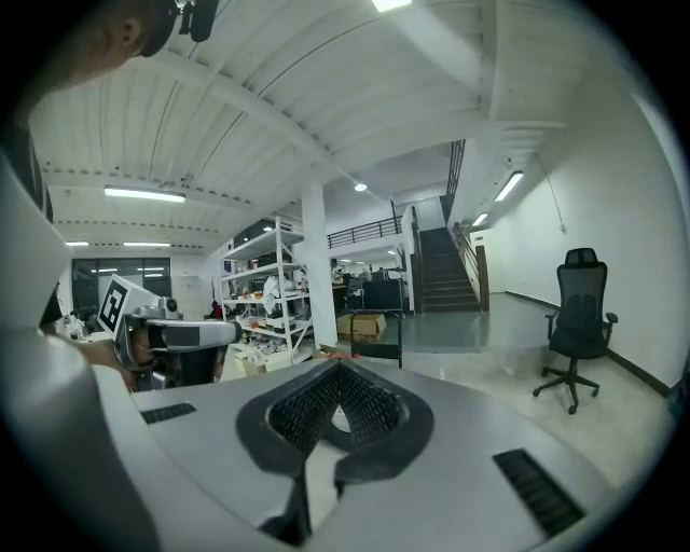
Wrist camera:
depth reading for pixel (436, 159) - 17.3 ft
viewer distance to pixel (439, 327) - 7.5 ft
depth of pixel (439, 175) - 18.5 ft
